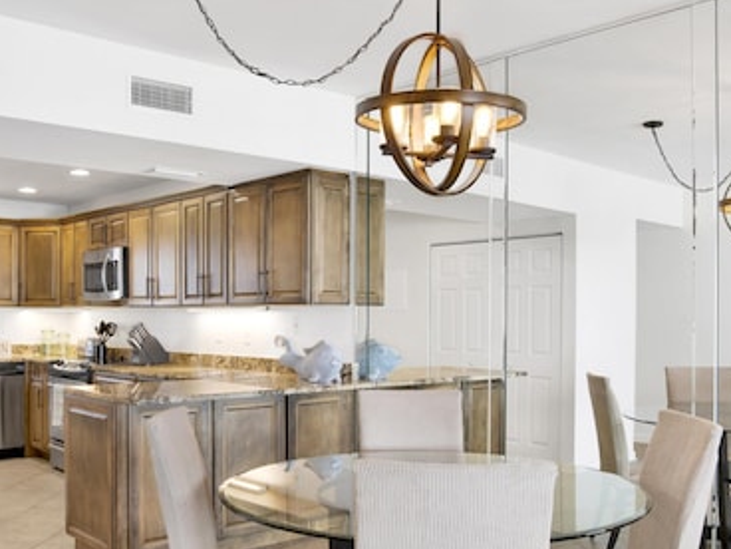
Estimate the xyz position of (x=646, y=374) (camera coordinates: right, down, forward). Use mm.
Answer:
(1260, 454, 3686)

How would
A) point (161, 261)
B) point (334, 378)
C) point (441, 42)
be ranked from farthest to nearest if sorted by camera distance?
point (161, 261)
point (334, 378)
point (441, 42)

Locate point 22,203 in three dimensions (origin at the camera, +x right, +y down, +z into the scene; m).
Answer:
(-3.40, -0.70, 7.92)

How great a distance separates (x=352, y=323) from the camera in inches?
207

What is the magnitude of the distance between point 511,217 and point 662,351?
3.68 feet

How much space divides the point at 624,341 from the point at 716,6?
148 cm

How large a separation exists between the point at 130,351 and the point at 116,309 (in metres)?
0.52

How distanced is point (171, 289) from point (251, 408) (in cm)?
221

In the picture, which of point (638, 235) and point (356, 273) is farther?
point (356, 273)

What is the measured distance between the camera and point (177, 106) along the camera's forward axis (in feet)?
13.5

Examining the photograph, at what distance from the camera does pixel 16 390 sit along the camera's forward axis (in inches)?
277

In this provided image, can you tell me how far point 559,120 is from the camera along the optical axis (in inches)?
169

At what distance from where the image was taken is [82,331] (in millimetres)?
7866

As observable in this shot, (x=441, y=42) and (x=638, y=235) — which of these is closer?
(x=441, y=42)

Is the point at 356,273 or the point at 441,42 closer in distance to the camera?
the point at 441,42

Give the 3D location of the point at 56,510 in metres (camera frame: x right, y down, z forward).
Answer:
(-2.01, 1.53, 5.13)

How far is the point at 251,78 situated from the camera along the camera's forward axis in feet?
14.6

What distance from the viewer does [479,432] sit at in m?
4.80

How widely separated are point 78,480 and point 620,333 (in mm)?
2781

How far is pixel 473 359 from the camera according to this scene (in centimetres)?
465

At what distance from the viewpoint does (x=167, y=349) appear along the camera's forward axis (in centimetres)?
694

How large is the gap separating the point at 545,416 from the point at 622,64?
179 cm

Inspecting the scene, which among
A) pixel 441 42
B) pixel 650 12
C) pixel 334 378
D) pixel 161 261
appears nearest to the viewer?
pixel 441 42
